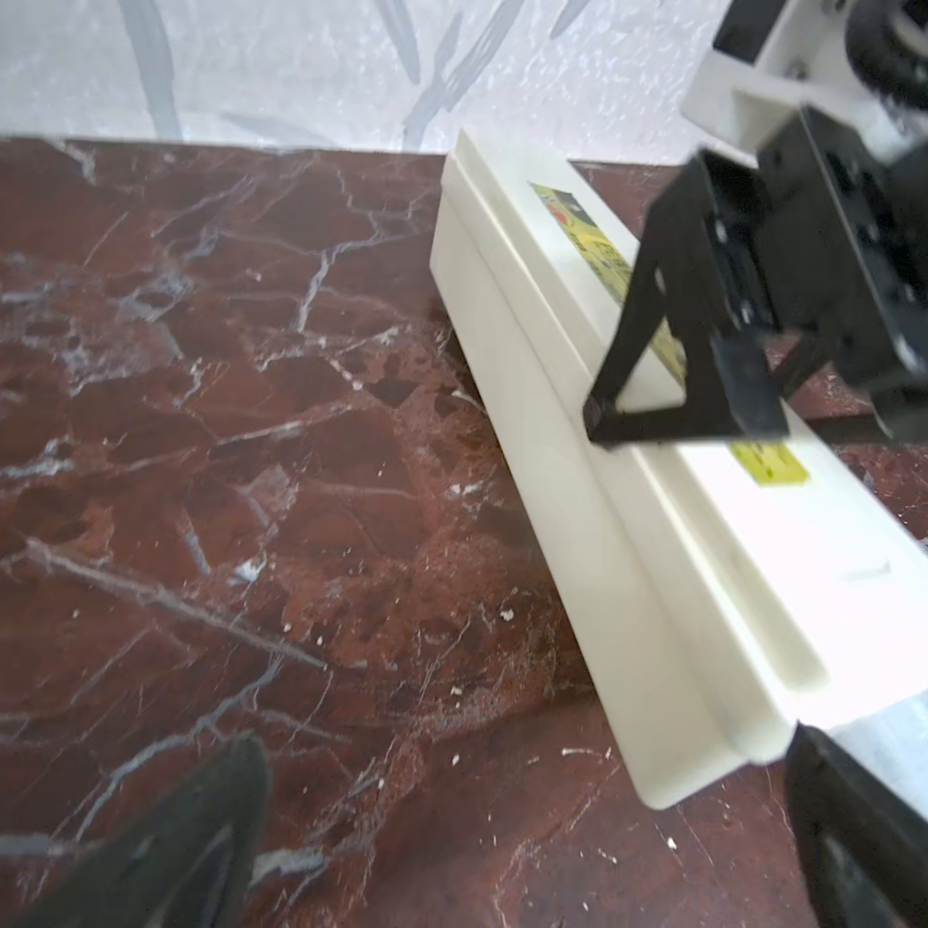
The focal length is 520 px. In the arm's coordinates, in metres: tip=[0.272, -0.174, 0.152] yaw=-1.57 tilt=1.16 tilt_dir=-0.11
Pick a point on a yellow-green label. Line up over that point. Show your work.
Yellow-green label: at (766, 458)
Going straight down, the gripper lands at: (437, 837)
Error right in the image: about 0.087 m
Error up in the image: about 0.091 m
Image right, in the arm's axes = (cos(yaw), sin(yaw)) = (cos(-1.57), sin(-1.57)) = (0.001, -1.000)
Image up, in the arm's axes = (-sin(yaw), cos(yaw)) = (1.000, 0.001)
Move = error right * image right + error up * image up = 0.087 * (0.001, -1.000) + 0.091 * (1.000, 0.001) = (0.091, -0.087) m
New position = tip + move = (0.272, -0.174) + (0.091, -0.087) = (0.363, -0.261) m
Length of the move = sqrt(0.091^2 + (-0.087)^2) = 0.126 m
Lined up already (within 0.02 m)? 0.126 >= 0.02, so no
